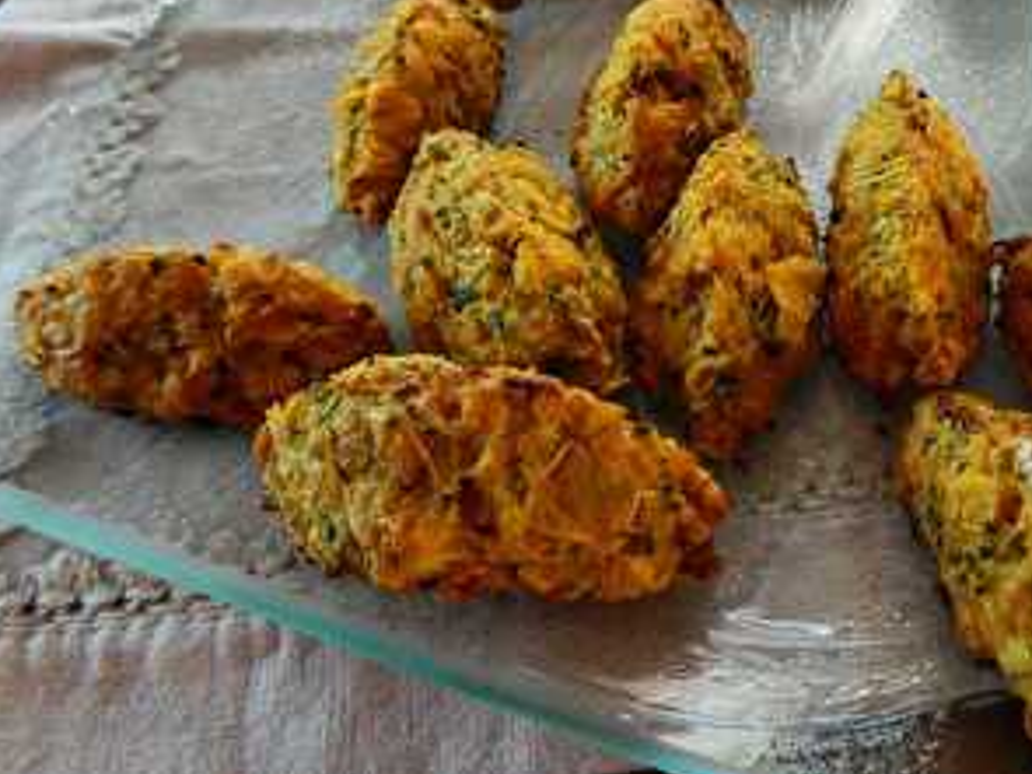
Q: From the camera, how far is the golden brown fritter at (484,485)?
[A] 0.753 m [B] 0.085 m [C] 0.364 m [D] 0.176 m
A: C
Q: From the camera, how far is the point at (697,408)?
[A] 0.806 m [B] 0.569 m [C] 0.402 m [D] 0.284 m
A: C
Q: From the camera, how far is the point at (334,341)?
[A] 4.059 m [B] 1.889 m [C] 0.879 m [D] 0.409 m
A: D
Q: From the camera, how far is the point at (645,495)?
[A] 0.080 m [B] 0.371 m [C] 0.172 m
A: B
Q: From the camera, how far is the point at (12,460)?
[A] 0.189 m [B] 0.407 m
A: B
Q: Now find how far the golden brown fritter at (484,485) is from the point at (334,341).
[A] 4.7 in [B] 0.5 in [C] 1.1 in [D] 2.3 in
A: D
